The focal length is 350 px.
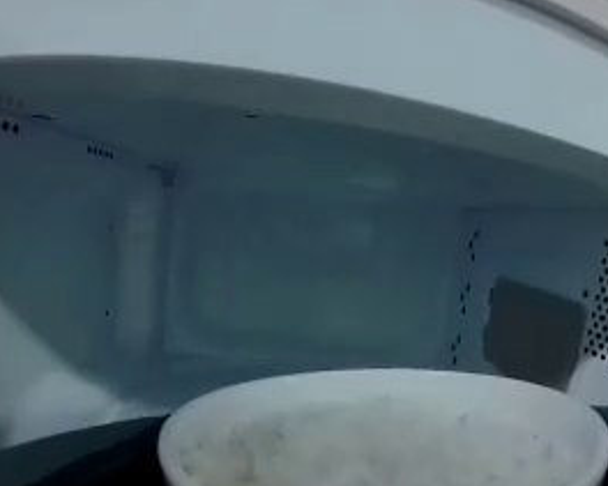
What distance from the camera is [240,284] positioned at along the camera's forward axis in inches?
13.00

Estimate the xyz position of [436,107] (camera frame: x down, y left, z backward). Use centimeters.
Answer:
(-2.8, -2.6, -6.4)

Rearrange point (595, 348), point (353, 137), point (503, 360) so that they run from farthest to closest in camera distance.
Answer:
point (503, 360) → point (595, 348) → point (353, 137)

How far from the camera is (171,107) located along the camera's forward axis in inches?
3.82

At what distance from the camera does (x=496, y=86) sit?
2.41 inches

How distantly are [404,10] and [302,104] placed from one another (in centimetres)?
3.1

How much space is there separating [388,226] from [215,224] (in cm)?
16.1

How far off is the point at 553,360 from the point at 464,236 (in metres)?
0.16

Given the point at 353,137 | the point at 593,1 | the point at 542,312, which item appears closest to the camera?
the point at 593,1

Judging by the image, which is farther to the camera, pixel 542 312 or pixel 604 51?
pixel 542 312

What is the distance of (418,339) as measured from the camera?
1.084 ft

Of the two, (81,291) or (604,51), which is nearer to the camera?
(604,51)

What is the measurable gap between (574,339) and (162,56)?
0.718ft

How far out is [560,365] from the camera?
0.16 meters

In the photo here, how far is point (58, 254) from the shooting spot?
0.649ft

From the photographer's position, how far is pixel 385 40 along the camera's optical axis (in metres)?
0.06

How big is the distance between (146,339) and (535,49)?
1.075 ft

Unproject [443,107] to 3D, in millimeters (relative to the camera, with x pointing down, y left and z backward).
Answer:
(-28, -27, -63)

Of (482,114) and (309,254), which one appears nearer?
(482,114)

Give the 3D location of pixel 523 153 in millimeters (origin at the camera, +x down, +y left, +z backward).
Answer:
(-24, -56, -77)

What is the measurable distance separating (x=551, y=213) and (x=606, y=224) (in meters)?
0.05

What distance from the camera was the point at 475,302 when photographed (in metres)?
0.28

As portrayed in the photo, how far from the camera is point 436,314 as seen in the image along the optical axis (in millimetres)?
328
